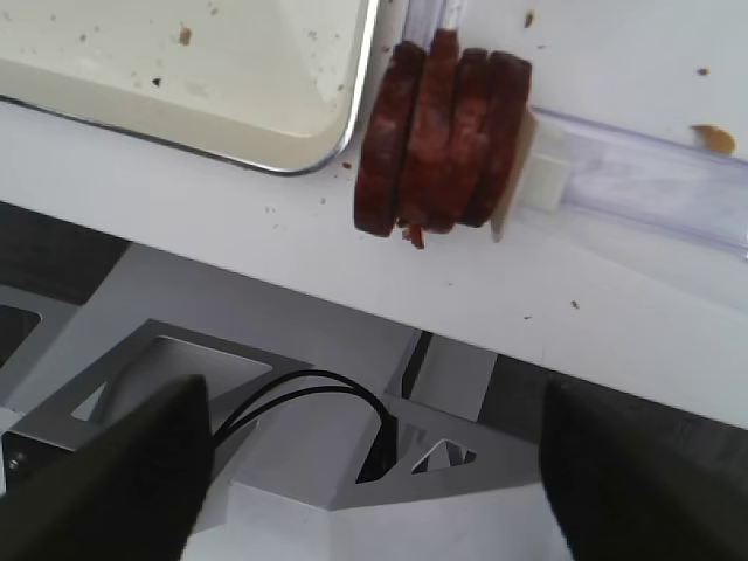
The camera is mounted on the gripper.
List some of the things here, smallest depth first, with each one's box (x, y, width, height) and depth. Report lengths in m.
- dark red sausage: [354, 42, 71, 195], 0.164 m
- dark red sausage: [427, 49, 63, 184], 0.166 m
- dark red sausage: [399, 29, 60, 198], 0.169 m
- dark red sausage: [460, 53, 72, 174], 0.172 m
- clear plastic tube: [539, 111, 209, 145], 0.216 m
- white tray: [0, 0, 378, 173], 0.230 m

